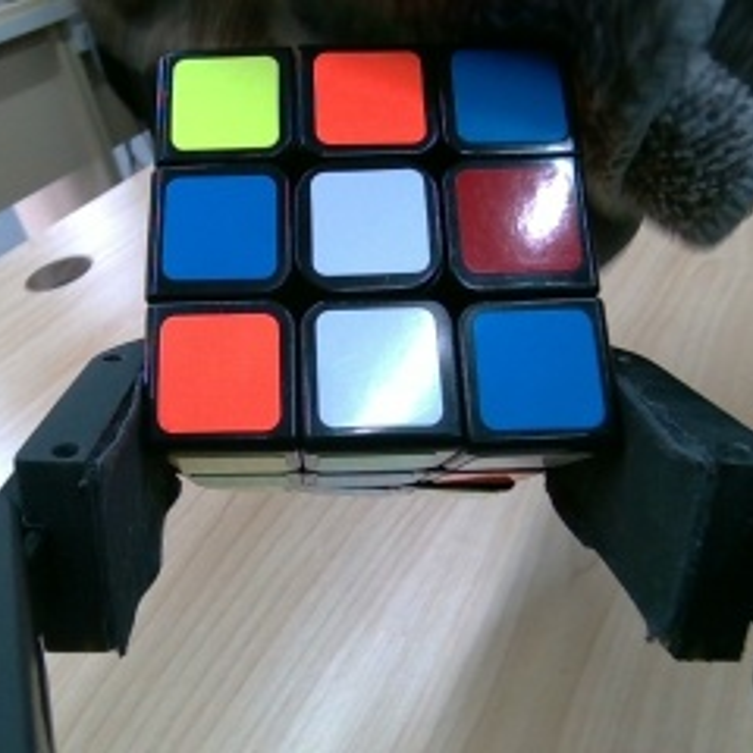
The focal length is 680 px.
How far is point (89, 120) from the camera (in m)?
1.851
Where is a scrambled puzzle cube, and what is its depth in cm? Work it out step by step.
Position in the image: (381, 249)
Endpoints: (149, 268), (594, 268)
Size in the image = 594 − 149 = 445 px
Real size ≈ 5.9 cm
Distance = focal length × real size / size in the image = 680 × 5.9 / 445 = 9.0 cm
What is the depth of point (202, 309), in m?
0.089
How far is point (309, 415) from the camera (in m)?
0.084
